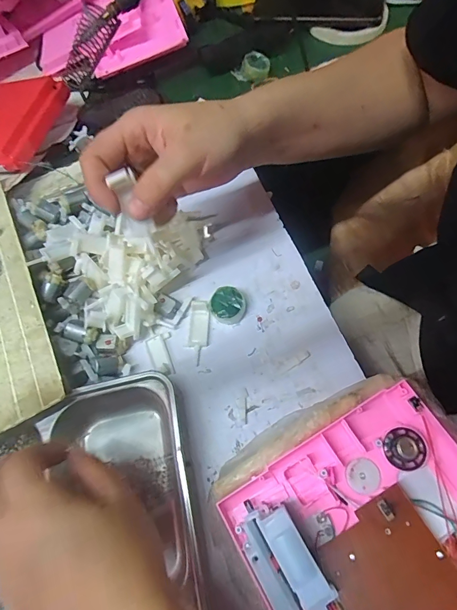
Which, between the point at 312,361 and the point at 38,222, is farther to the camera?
the point at 38,222

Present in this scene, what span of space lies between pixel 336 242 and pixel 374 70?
26.65 inches

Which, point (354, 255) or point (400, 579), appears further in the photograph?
point (354, 255)

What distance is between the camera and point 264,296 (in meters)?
0.368

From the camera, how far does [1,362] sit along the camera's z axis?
322 mm

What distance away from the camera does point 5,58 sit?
520 mm

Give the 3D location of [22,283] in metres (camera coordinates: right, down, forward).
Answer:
(-0.189, -0.019, 0.349)

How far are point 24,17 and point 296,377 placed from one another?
0.604 meters

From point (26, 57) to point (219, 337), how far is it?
50.6cm

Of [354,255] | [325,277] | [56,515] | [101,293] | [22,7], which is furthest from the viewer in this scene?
[325,277]

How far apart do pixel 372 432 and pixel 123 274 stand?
0.825 ft

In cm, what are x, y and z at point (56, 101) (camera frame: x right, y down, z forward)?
(-19.8, -23.5, 44.0)

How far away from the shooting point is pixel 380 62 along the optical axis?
320 millimetres

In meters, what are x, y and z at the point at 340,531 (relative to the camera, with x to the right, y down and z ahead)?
(0.076, 0.153, 0.258)

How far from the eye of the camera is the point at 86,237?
14.50 inches

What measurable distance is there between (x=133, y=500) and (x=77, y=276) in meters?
0.229

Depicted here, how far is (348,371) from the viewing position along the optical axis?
0.329 meters

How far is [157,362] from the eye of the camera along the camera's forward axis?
35.6cm

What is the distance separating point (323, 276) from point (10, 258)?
3.008ft

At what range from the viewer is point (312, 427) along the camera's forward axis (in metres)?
0.277

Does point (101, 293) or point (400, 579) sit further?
point (101, 293)

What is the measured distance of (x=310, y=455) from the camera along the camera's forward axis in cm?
28.0

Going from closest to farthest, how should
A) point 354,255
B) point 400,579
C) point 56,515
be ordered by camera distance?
point 56,515 < point 400,579 < point 354,255
